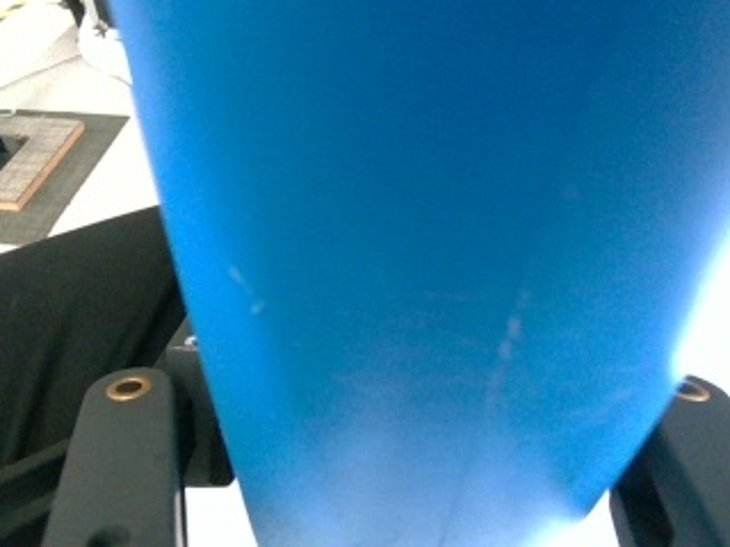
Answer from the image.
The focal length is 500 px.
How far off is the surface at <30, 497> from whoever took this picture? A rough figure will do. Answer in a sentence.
The distance between the lens and the surface at <30, 497> is 6 centimetres.
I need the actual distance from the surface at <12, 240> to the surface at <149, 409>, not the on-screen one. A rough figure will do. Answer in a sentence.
The distance from the surface at <12, 240> to the surface at <149, 409> is 134 centimetres.
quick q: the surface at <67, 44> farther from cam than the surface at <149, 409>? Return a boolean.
true
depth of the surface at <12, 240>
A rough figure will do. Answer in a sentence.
In this image, the depth of the surface at <12, 240> is roughly 113 centimetres.
